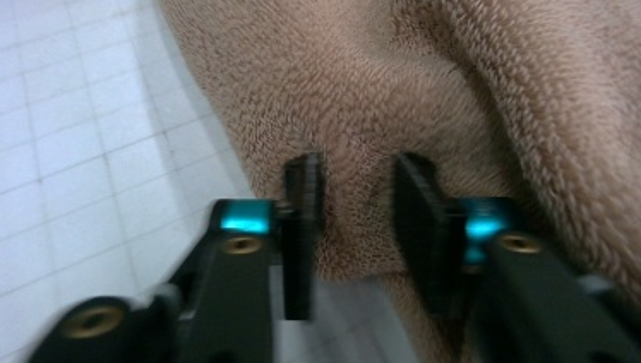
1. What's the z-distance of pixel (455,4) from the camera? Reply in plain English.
The camera is separated from pixel (455,4) by 9.1cm.
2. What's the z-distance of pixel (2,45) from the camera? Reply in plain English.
The camera is separated from pixel (2,45) by 17.1cm.
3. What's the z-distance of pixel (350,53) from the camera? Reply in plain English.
The camera is separated from pixel (350,53) by 10.9cm.
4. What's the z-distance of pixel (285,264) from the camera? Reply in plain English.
The camera is separated from pixel (285,264) by 7.9cm.
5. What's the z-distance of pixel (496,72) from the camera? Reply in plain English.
The camera is separated from pixel (496,72) by 8.6cm.
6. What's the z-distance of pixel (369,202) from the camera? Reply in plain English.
The camera is separated from pixel (369,202) by 10.5cm.
